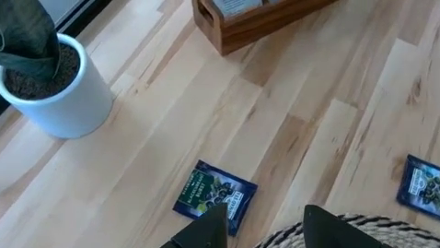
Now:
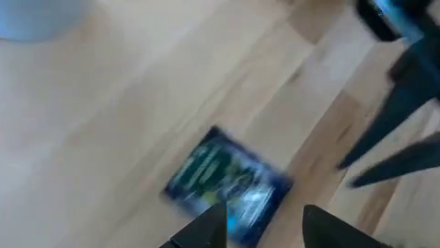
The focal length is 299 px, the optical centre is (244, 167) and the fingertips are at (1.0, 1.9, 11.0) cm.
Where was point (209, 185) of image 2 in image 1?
[201, 199]
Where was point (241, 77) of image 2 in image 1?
[214, 123]
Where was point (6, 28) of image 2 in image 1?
[67, 130]
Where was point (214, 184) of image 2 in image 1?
[204, 198]
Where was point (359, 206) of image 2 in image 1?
[309, 194]
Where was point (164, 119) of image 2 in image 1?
[167, 164]
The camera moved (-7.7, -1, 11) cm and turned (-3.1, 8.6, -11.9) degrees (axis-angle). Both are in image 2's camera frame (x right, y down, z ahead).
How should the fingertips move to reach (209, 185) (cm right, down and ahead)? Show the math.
Same point in image 1: (201, 199)
Lens distortion: small
With the camera's turn undone = (201, 199) rotated by (3.1, -8.6, 11.9) degrees = (150, 169)
Parallax in x = 150 - 209 = -59 px
Pixels from centre = 150 - 244 = -94 px
Depth = (focal length * move right - pixels from centre * move ahead) / parallax = (299 * (-7.7) - (-94) * 11) / (-59) = (-2302.3 - (-1034)) / (-59) = -1268.3 / (-59) = 21.5 cm
Right of the camera = (x - centre x) * depth / focal length = (209 - 244) * 21.5 / 299 = -2.5 cm
Down from the camera = (y - centre y) * depth / focal length = (185 - 167) * 21.5 / 299 = 1.3 cm
Offset = (right, down, depth) - fingertips = (-2.5, 1.3, 21.5) - (1.0, 1.9, 11.0) = (-3.5, -0.6, 10.5) cm
Between the fingers? no
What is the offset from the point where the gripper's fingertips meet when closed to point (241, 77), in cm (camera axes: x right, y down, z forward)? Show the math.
Same point in image 1: (214, 123)
Lens distortion: small
With the camera's turn undone = (214, 123) rotated by (3.1, -8.6, 11.9) degrees = (179, 95)
Parallax in x = 179 - 241 = -62 px
Pixels from centre = 179 - 244 = -65 px
Depth = (focal length * move right - pixels from centre * move ahead) / parallax = (299 * (-7.7) - (-65) * 11) / (-62) = (-2302.3 - (-715)) / (-62) = -1587.3 / (-62) = 25.6 cm
Right of the camera = (x - centre x) * depth / focal length = (241 - 244) * 25.6 / 299 = -0.3 cm
Down from the camera = (y - centre y) * depth / focal length = (77 - 167) * 25.6 / 299 = -7.7 cm
Offset = (right, down, depth) - fingertips = (-0.3, -7.7, 25.6) - (1.0, 1.9, 11.0) = (-1.3, -9.6, 14.6) cm
Between the fingers? no
